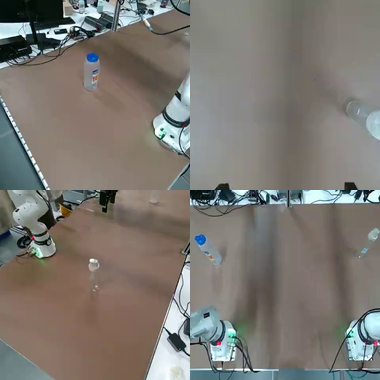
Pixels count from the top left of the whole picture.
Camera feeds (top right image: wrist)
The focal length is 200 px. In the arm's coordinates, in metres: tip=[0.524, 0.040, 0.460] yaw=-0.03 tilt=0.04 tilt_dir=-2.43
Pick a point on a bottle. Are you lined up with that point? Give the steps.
Bottle: at (375, 122)
Where the gripper would land: (302, 111)
Offset right in the image ~ 0.150 m
Offset up in the image ~ 0.005 m (measured in the arm's xy plane; from this camera angle, the point appears below the landing spot)
Image right, in the arm's axes = (cos(yaw), sin(yaw)) = (cos(-0.03), sin(-0.03)) = (1.000, -0.030)
Image up, in the arm's axes = (-sin(yaw), cos(yaw)) = (0.030, 1.000)
Move = offset right * image right + offset up * image up = 0.150 * (1.000, -0.030) + 0.005 * (0.030, 1.000) = (0.150, 0.001) m
Target = tip + move = (0.524, 0.040) + (0.150, 0.001) = (0.674, 0.041) m
Length of the move = sqrt(0.150**2 + 0.001**2) = 0.150 m
Lined up (within 0.02 m)? 0.150 >= 0.02, so no
